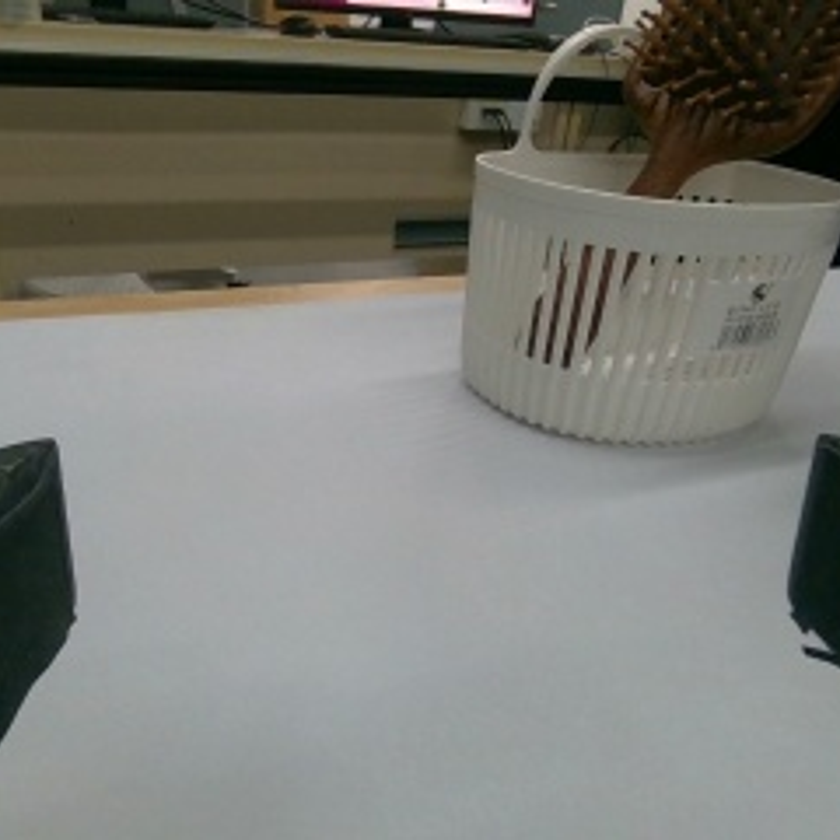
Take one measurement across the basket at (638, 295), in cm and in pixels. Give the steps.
Real size ≈ 15.3 cm
Edges: (476, 168), (783, 370)
Size in pixels = √((783 - 476)² + (370 - 168)²) = 367 px
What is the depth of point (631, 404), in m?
0.303
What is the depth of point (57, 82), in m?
0.970
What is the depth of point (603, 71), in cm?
128.7
